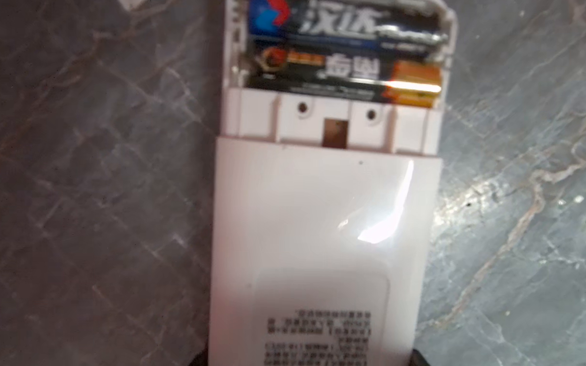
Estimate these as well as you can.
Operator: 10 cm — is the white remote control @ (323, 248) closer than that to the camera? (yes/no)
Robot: Yes.
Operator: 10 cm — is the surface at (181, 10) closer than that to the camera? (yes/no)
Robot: Yes.
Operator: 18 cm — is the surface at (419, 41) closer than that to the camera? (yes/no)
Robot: Yes.
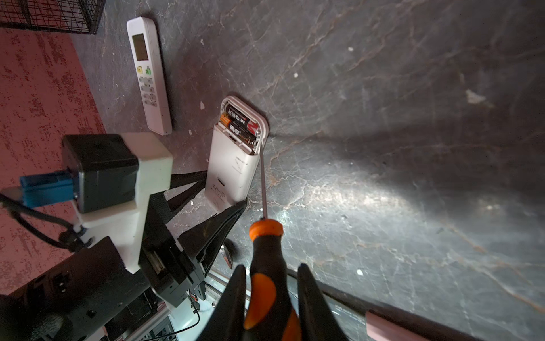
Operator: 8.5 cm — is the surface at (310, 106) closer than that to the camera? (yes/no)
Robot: No.
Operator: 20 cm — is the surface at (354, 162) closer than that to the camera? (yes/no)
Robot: Yes.
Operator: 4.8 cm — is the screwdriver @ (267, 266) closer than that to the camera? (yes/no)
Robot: No.
